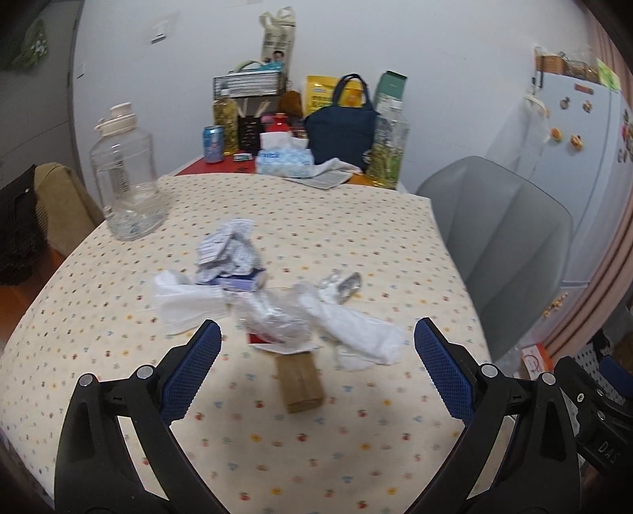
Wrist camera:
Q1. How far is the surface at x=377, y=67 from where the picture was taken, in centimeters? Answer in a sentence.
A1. The surface at x=377, y=67 has a depth from the camera of 73.1cm.

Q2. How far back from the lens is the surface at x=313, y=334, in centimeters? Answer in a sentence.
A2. Along the camera's viewing axis, the surface at x=313, y=334 is 24.1cm out.

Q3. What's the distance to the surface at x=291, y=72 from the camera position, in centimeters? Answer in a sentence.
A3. The depth of the surface at x=291, y=72 is 77.0cm.

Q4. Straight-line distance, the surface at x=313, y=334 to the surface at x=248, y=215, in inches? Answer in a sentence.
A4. Between the surface at x=313, y=334 and the surface at x=248, y=215, the distance is 10.2in.

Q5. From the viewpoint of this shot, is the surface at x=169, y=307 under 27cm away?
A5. Yes

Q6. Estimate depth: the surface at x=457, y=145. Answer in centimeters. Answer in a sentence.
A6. Relative to the camera, the surface at x=457, y=145 sits at a depth of 88.6cm.

